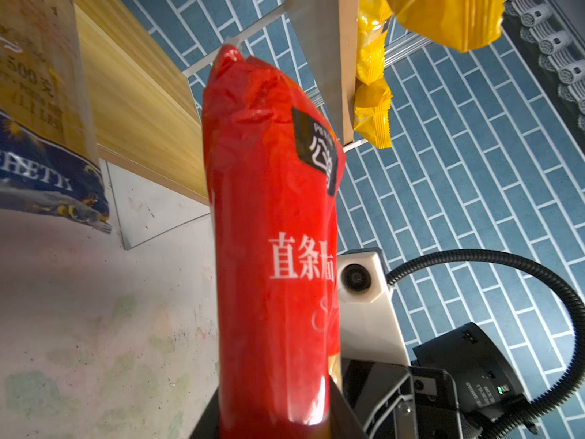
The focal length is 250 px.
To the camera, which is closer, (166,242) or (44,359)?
(44,359)

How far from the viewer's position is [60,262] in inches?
9.85

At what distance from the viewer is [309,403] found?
0.188 feet

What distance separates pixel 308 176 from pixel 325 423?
0.059 metres

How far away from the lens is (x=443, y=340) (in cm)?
22.5

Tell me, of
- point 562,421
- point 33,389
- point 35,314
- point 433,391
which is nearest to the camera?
point 433,391

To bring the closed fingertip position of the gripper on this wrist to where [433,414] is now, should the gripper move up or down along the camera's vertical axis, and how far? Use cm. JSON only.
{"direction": "down", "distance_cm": 4.7}

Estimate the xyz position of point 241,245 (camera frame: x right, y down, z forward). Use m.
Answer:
(-0.013, 0.006, 0.059)

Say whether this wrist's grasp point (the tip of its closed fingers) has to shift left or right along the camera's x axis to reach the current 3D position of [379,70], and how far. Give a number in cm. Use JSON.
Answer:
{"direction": "right", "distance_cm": 7.3}

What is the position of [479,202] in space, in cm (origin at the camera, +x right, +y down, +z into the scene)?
(43.8, -3.3, 62.0)

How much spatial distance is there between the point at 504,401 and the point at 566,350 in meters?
0.575

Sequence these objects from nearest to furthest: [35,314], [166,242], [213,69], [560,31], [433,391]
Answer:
1. [213,69]
2. [433,391]
3. [35,314]
4. [166,242]
5. [560,31]

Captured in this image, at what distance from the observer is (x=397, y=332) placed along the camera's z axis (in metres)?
0.169

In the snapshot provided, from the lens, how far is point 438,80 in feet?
2.241

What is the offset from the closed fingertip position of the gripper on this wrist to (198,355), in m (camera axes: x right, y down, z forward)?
(-0.154, 0.160, 0.306)

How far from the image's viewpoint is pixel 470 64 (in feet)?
2.202

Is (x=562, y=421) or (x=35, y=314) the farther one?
(x=562, y=421)

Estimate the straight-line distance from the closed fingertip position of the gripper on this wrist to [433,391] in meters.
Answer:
0.119

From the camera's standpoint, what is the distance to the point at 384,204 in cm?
66.8

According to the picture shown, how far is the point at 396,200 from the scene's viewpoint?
2.175 feet

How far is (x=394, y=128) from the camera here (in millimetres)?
690

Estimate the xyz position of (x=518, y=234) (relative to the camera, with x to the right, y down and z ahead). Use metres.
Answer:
(0.507, 0.035, 0.592)

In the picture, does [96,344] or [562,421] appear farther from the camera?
[562,421]

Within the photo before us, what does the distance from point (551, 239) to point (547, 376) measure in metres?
0.275

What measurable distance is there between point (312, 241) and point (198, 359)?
1.398ft

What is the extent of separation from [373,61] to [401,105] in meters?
0.576

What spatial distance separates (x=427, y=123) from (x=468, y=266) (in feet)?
1.137
